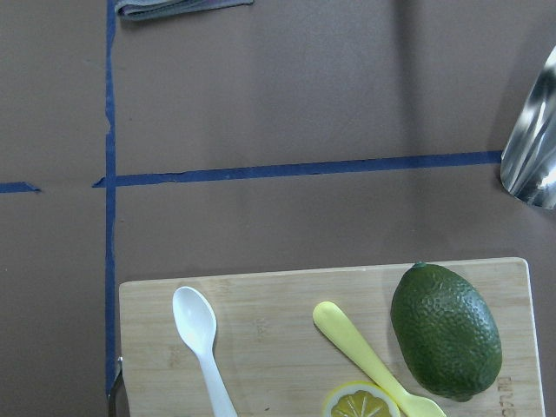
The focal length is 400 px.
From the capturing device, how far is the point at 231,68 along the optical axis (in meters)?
0.36

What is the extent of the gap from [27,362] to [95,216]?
0.15 meters

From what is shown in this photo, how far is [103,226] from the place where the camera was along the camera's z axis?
0.37m

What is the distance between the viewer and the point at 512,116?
32.2 cm

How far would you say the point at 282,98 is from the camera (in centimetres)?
35.5

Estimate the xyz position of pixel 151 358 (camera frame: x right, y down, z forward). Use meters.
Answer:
(-0.108, 0.128, 0.340)

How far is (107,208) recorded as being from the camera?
14.75 inches

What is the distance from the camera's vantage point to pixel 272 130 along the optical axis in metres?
0.35

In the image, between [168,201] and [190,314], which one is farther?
[168,201]

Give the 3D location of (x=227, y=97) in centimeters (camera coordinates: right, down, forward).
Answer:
(-4.7, -9.9, 36.3)

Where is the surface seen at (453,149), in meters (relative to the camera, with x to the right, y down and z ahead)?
(0.142, -0.047, 0.328)

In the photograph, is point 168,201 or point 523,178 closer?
point 523,178

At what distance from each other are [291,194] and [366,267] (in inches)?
3.45

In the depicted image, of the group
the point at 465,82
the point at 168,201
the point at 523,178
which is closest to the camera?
the point at 523,178

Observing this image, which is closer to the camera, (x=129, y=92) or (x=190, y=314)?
(x=190, y=314)

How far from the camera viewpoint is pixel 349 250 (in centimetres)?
33.6

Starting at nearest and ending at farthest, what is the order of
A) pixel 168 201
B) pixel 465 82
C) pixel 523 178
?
pixel 523 178, pixel 465 82, pixel 168 201

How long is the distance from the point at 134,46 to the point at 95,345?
28.1 cm

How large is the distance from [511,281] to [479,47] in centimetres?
19.0

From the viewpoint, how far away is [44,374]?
37.2cm

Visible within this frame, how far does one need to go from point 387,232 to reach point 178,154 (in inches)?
7.75

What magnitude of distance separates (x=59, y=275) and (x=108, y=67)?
203 mm

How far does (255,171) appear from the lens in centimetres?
35.4
